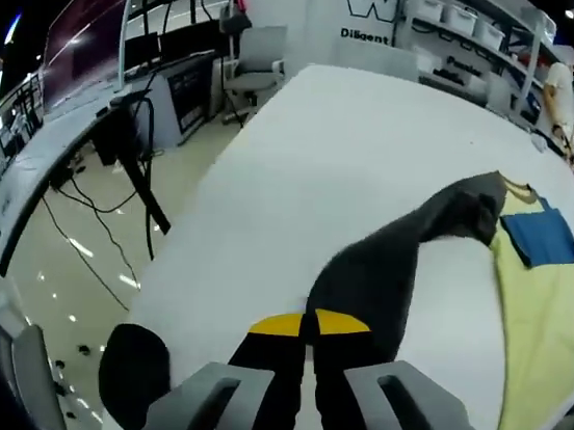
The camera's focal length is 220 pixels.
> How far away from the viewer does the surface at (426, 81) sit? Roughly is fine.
1.56 m
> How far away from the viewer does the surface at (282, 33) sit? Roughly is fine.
1.50 m
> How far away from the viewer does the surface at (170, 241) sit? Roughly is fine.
0.21 m
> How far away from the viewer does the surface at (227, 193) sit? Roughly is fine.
0.25 m
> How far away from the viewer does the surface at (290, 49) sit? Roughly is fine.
1.87 m
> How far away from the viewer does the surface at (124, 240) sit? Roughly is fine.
1.14 m
